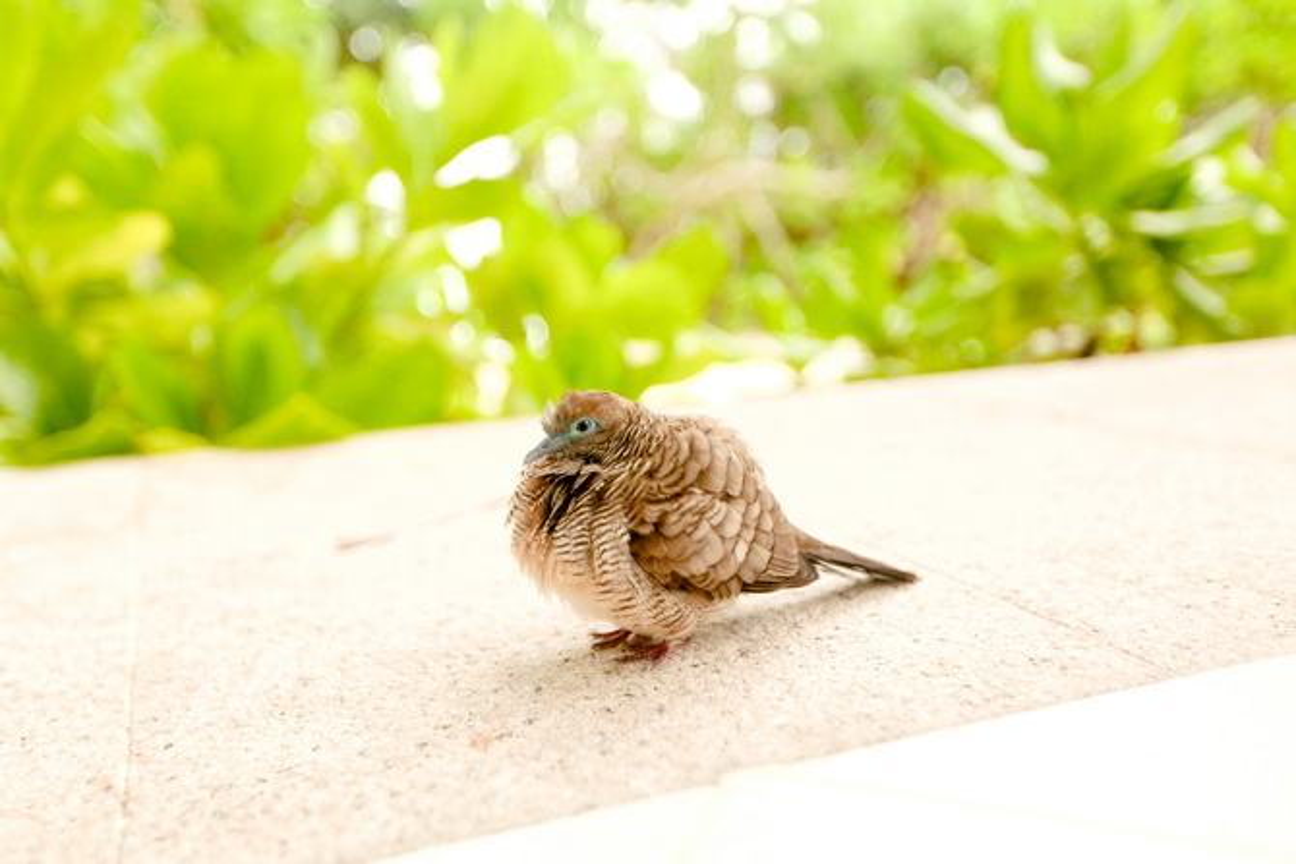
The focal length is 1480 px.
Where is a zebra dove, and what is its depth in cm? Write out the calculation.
Pixel: (656, 522)
Opposite edges: (521, 480), (912, 580)
Size in pixels = √((912 - 521)² + (580 - 480)²) = 404 px
Physical size ≈ 16.5 cm
Distance from the camera = focal length · physical size / size in pixels = 1480 · 16.5 / 404 = 60.4 cm
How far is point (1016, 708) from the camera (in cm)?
56.8
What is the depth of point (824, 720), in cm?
56.2
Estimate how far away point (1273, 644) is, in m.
0.604
